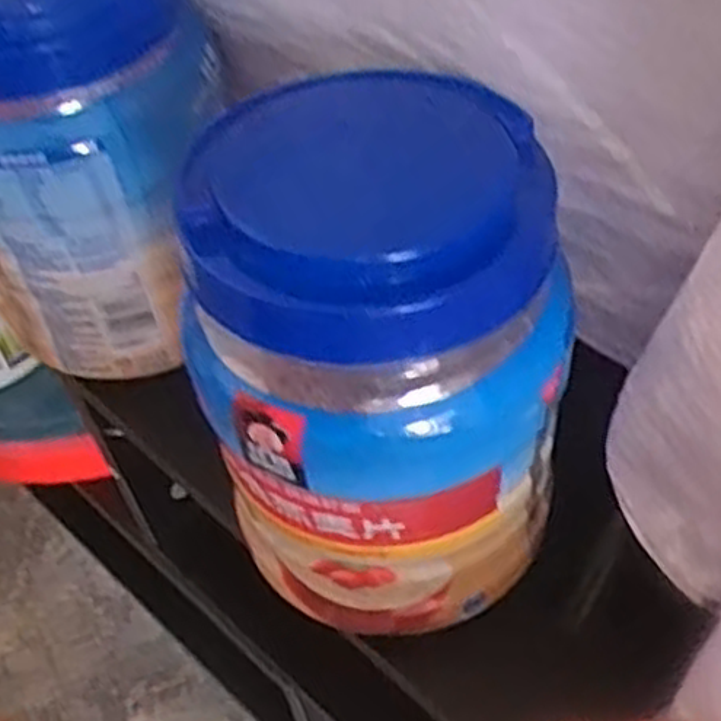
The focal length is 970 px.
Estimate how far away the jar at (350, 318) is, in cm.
36.8
